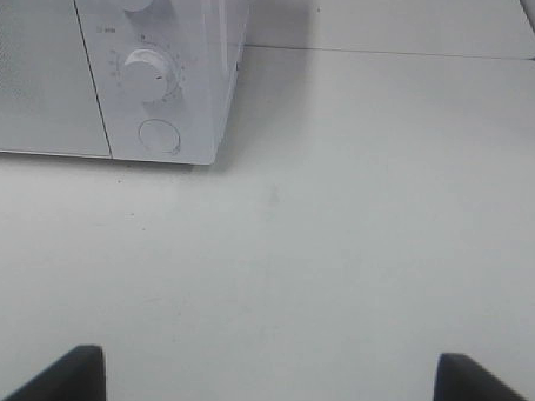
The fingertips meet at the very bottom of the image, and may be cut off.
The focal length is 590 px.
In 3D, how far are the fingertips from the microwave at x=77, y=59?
39.6 centimetres

